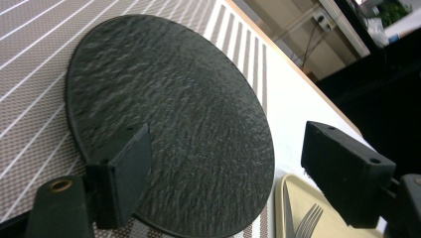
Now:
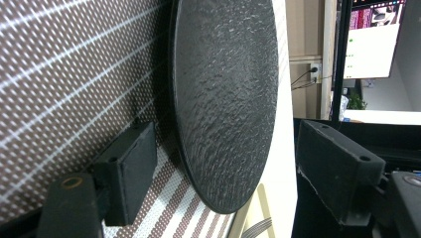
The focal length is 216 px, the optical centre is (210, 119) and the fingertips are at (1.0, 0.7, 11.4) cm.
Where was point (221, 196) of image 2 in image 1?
[221, 221]
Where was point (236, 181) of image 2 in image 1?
[241, 196]
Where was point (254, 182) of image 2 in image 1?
[267, 185]
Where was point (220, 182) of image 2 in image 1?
[215, 209]
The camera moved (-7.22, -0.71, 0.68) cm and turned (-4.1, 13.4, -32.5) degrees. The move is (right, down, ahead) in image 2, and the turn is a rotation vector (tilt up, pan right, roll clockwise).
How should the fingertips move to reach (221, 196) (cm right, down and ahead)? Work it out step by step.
In image 1: (221, 221)
Lens distortion: small
Without the rotation = (221, 221) rotated by (4.1, -13.4, 32.5) degrees = (119, 183)
Shift in x = 119 - 221 = -102 px
Pixels from centre = 119 - 210 = -91 px
Depth = (focal length · move right - pixels from centre · move ahead) / shift = (216 · (-7.22) - (-91) · 0.68) / (-102) = (-1559.52 - (-61.88)) / (-102) = -1497.64 / (-102) = 14.7 cm
Right of the camera = (x - centre x) · depth / focal length = (221 - 210) · 14.7 / 216 = 0.7 cm
Down from the camera = (y - centre y) · depth / focal length = (196 - 119) · 14.7 / 216 = 5.2 cm
From the fingertips = (right, down, depth) - fingertips = (0.7, 5.2, 14.7) - (1.0, 0.7, 11.4) = (-0.3, 4.5, 3.3) cm
Would the fingertips close on that exact spot? no
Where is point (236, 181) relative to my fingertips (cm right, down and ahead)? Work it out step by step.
In image 1: (241, 196)
Lens distortion: small
Without the rotation = (241, 196) rotated by (4.1, -13.4, 32.5) degrees = (151, 171)
Shift in x = 151 - 236 = -85 px
Pixels from centre = 151 - 210 = -59 px
Depth = (focal length · move right - pixels from centre · move ahead) / shift = (216 · (-7.22) - (-59) · 0.68) / (-85) = (-1559.52 - (-40.12)) / (-85) = -1519.4 / (-85) = 17.9 cm
Right of the camera = (x - centre x) · depth / focal length = (236 - 210) · 17.9 / 216 = 2.2 cm
Down from the camera = (y - centre y) · depth / focal length = (181 - 119) · 17.9 / 216 = 5.1 cm
From the fingertips = (right, down, depth) - fingertips = (2.2, 5.1, 17.9) - (1.0, 0.7, 11.4) = (1.2, 4.4, 6.5) cm
Would the fingertips close on that exact spot? no
